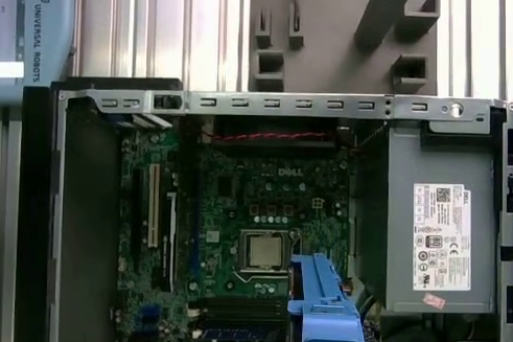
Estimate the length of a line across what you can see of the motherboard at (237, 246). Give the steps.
True size ≈ 24.2 cm
Edges: (120, 242), (348, 250)
Size in the image = √((348 − 120)² + (250 − 242)²) = 228 px
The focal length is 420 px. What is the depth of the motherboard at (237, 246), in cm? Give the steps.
Depth = focal length × true size / size in the image = 420 × 24.2 / 228 = 44.6 cm
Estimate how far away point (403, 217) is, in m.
0.301
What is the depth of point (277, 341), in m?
0.143
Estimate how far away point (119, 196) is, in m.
0.437
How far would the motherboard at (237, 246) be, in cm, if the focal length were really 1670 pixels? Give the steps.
Depth = focal length × true size / size in the image = 1670 × 24.2 / 228 = 177.3 cm
